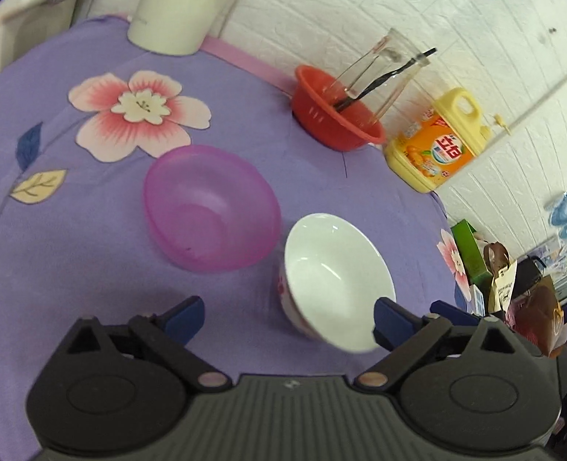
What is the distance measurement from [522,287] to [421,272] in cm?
120.4

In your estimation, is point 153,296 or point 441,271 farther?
point 441,271

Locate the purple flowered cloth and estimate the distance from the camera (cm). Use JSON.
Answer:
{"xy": [84, 246], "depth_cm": 14.8}

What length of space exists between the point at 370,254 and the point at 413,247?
205 mm

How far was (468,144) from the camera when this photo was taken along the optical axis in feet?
1.411

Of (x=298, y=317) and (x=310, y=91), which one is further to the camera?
(x=310, y=91)

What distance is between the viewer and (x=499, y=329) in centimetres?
6.9

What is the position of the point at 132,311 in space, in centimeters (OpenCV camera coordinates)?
(-9.6, 5.1, 14.9)

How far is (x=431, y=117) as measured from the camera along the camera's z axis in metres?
0.431

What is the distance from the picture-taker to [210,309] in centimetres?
18.1

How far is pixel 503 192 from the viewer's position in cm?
66.4

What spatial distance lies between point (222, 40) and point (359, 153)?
333 mm

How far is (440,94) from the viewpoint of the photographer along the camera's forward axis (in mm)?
464

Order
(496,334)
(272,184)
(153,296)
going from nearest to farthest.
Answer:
(496,334)
(153,296)
(272,184)

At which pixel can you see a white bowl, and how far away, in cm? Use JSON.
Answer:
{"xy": [336, 279], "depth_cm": 23.9}

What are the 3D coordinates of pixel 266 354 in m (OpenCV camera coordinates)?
(-0.013, 0.090, 0.185)

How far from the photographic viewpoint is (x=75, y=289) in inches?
5.19

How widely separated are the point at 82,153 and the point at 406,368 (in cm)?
25.2

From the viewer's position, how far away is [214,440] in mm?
40

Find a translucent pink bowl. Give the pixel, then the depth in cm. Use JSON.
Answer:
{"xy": [212, 206], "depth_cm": 22.3}
